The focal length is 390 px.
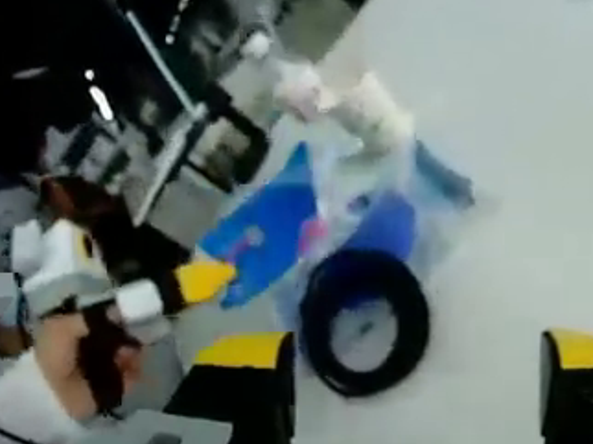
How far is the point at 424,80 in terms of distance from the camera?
419 millimetres

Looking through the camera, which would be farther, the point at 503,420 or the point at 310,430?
the point at 310,430

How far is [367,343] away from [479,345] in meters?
0.093

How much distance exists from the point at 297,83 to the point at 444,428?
35.0cm

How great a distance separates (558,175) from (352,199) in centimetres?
22.4

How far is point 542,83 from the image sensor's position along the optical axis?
0.848ft

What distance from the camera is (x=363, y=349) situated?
280 millimetres

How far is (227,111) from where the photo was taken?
86.4cm

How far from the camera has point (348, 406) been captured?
26.4cm

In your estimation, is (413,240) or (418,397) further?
(413,240)

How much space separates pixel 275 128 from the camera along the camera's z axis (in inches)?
31.23

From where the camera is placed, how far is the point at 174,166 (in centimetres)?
75.1

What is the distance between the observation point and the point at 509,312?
19.9cm

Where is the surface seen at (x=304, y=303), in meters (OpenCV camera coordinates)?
(0.005, 0.067, 0.320)

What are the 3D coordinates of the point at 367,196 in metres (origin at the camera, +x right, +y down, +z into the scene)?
(0.067, -0.024, 0.366)

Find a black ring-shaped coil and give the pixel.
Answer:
[365, 317]

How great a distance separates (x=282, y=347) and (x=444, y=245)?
0.656 feet
